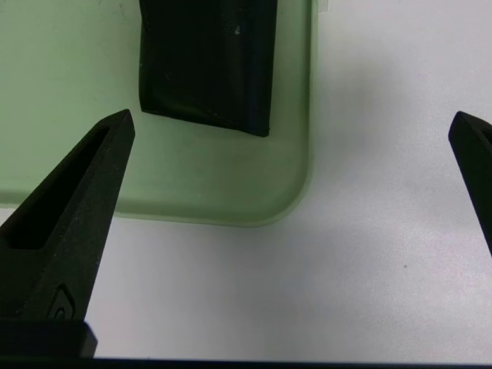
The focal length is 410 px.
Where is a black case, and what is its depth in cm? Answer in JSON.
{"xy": [208, 20], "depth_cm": 18.0}
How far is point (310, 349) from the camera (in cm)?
22.3
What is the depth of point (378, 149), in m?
0.207
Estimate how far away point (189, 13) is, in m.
0.183
